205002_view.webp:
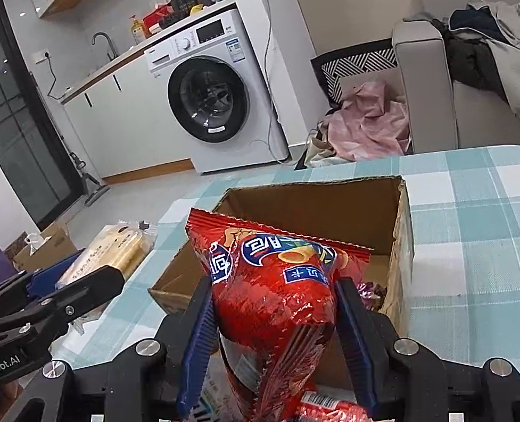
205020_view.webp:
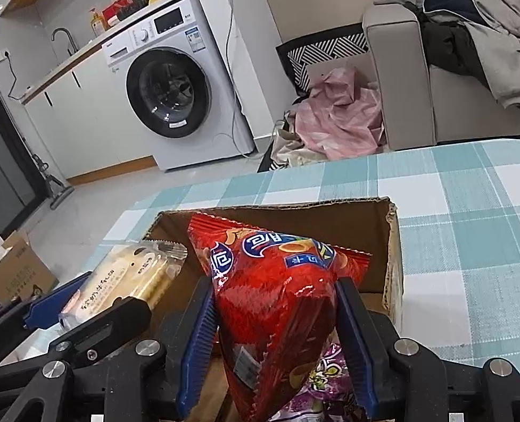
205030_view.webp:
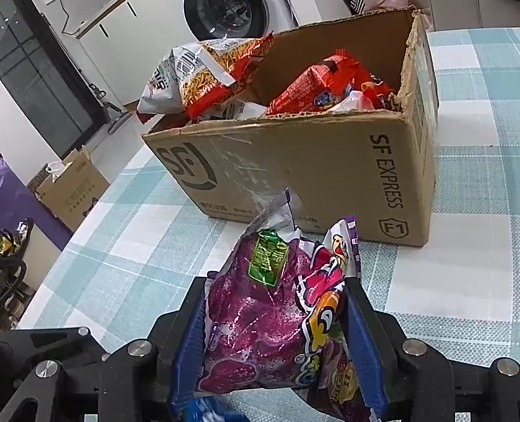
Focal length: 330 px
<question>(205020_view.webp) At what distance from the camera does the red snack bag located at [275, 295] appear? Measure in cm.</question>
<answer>9.5 centimeters</answer>
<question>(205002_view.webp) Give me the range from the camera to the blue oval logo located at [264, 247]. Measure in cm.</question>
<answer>11.8 centimeters</answer>
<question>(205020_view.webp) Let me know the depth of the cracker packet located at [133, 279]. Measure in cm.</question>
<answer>18.0 centimeters</answer>
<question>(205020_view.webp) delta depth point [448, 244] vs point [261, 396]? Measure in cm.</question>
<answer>13.8 centimeters</answer>
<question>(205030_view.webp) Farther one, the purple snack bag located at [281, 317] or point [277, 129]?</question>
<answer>point [277, 129]</answer>
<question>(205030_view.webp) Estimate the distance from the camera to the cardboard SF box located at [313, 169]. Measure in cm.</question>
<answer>15.8 centimeters</answer>
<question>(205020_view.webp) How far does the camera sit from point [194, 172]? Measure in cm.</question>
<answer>165.4 centimeters</answer>
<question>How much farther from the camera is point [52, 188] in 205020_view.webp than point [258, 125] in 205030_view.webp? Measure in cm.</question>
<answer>194.8 centimeters</answer>
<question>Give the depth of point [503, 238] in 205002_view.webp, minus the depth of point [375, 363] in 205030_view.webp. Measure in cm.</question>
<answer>18.4 centimeters</answer>
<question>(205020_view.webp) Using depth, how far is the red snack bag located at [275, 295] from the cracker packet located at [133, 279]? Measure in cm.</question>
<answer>11.8 centimeters</answer>
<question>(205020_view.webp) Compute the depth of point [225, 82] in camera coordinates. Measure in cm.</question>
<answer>134.6 centimeters</answer>
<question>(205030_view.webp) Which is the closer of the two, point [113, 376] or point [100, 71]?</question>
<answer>point [113, 376]</answer>
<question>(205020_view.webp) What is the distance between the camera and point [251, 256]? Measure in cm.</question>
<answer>11.2 centimeters</answer>
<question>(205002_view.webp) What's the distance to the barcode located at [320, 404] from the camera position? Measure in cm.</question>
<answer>18.7 centimeters</answer>
